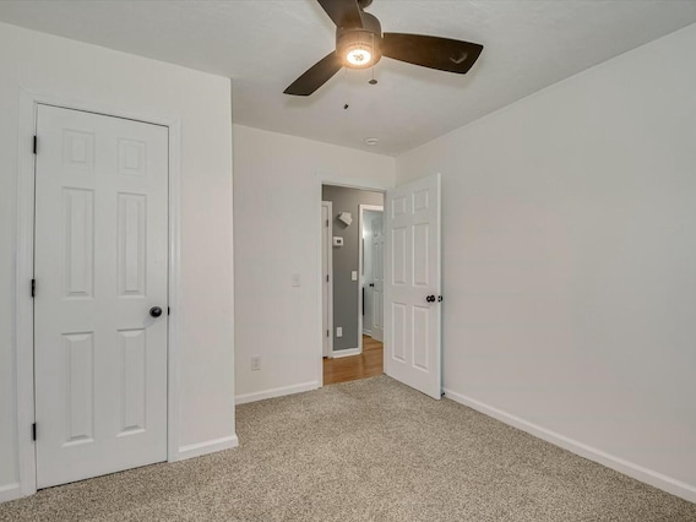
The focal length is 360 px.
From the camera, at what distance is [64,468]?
204cm

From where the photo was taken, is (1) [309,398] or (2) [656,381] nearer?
(2) [656,381]

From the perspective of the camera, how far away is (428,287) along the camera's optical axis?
10.9ft

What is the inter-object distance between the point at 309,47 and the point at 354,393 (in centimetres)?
282

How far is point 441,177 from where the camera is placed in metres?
3.43

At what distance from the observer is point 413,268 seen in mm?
3530

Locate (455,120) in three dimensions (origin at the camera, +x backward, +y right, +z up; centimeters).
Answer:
(-306, 92, 120)

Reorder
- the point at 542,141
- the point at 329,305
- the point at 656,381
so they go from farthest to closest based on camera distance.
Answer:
the point at 329,305 > the point at 542,141 > the point at 656,381

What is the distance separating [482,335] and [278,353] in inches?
72.5

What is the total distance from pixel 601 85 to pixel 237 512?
3.15m

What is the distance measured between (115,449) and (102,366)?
49 centimetres

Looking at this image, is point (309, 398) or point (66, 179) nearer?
point (66, 179)

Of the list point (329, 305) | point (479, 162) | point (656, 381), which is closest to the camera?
point (656, 381)

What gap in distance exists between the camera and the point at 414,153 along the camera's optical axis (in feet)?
12.4

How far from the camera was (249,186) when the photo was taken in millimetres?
3297

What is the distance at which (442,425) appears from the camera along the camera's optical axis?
272 centimetres

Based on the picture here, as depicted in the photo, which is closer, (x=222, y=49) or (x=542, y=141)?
(x=222, y=49)

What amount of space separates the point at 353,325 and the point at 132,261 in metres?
3.25

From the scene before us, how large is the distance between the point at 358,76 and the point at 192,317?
6.19ft

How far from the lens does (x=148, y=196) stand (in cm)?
223

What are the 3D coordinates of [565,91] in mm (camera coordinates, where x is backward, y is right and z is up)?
(-2360, 1453, 1132)

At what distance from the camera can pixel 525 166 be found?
265 cm

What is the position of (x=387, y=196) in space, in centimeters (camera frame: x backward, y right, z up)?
(-399, 45, 71)
